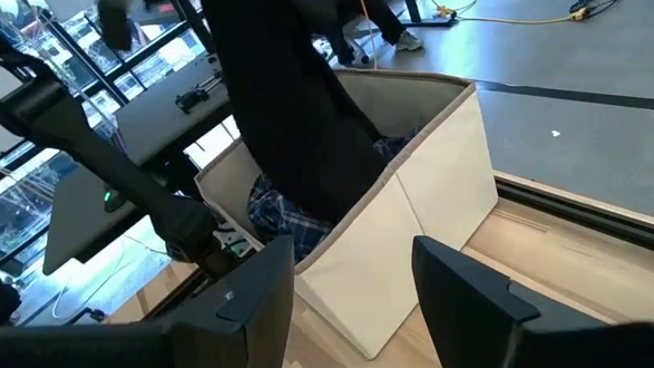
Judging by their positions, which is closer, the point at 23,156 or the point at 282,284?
the point at 282,284

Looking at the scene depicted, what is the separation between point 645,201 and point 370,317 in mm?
1479

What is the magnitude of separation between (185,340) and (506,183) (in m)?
0.560

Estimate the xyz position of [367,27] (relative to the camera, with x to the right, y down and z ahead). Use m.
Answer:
(0.351, -1.370, 3.175)

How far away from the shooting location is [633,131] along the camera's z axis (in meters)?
1.583

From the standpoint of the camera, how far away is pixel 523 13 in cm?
266.6

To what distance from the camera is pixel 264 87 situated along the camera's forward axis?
1.235ft

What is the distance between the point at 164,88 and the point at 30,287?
2747mm

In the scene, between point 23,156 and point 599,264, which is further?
point 23,156

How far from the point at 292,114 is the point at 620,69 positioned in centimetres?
221.5

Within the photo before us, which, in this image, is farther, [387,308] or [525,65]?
[525,65]

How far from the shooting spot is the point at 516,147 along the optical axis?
71.36 inches

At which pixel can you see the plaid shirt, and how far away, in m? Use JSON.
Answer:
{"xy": [281, 210], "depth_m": 0.481}

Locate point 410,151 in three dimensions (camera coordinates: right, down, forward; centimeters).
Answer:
(8.6, -3.4, 37.6)

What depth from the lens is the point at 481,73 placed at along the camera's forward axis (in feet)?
7.864

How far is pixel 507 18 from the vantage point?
2.720 m

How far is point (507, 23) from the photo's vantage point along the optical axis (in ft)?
8.855

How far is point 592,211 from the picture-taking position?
1.444 ft
